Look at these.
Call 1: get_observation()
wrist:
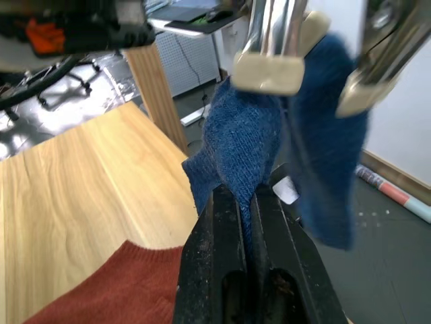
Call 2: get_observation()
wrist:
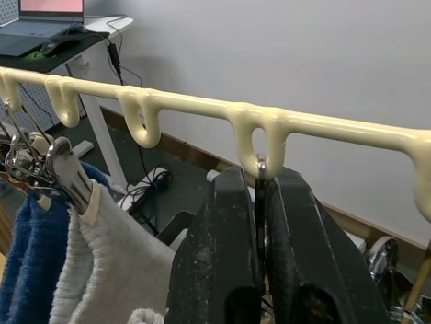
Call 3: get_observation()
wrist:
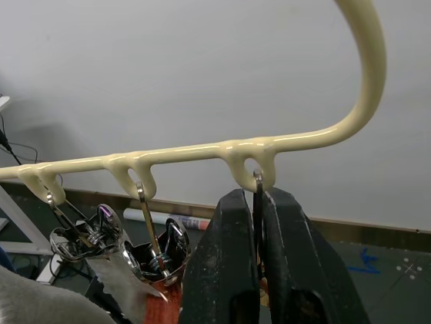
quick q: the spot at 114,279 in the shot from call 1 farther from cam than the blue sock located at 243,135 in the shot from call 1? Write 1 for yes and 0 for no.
1

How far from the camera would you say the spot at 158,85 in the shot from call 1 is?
42.7cm

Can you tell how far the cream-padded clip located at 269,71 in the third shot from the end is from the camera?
9.5cm

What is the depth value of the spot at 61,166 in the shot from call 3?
11.9cm

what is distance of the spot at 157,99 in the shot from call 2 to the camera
9.7cm

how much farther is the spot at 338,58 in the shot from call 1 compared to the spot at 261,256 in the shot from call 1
5.2cm

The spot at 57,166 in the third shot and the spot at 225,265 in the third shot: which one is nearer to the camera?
The spot at 225,265 in the third shot

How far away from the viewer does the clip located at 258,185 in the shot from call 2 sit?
8.9cm

